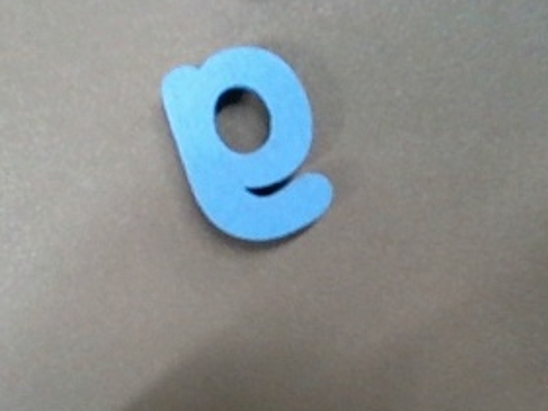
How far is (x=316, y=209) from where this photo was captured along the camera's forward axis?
133mm

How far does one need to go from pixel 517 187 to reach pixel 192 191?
59mm

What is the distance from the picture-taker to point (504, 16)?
13.7cm

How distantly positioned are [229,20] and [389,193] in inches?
1.65

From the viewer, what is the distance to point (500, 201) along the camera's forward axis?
0.140 m

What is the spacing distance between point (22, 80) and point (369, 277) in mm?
72

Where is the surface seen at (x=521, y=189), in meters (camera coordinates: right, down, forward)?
(0.045, -0.003, 0.140)

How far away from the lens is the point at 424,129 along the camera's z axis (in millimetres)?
139

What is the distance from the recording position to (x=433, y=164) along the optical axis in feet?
0.457

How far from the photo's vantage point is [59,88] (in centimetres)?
13.8

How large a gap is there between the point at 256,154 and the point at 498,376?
0.206 feet

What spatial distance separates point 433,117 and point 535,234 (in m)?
0.029

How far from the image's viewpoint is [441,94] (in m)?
0.138

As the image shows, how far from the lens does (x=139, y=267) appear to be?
14.1 cm

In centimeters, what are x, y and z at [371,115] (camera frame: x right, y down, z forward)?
(1.7, -1.6, 13.9)

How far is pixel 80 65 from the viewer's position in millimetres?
138

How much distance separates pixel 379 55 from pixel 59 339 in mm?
79

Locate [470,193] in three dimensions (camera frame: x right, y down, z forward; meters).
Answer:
(0.036, -0.002, 0.140)
